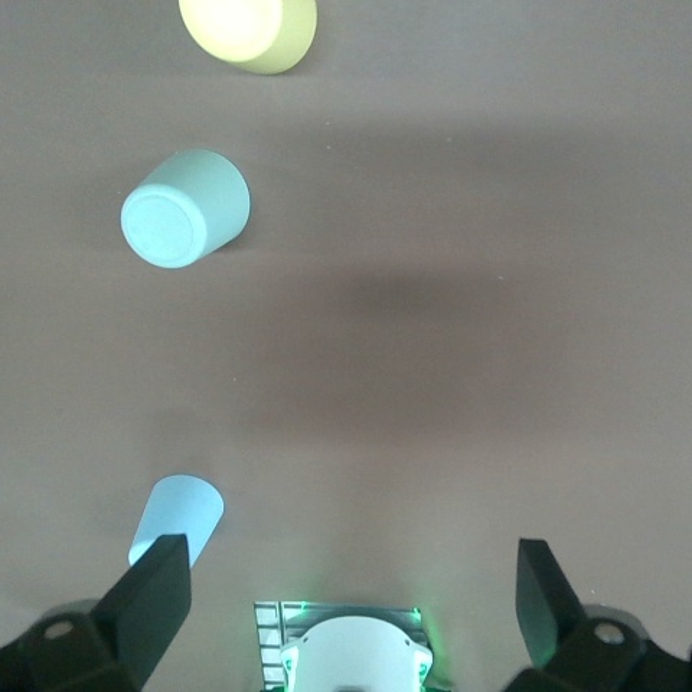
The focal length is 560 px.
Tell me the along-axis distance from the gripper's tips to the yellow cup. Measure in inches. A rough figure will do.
Approx. 7 inches.
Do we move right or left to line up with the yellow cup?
Left.
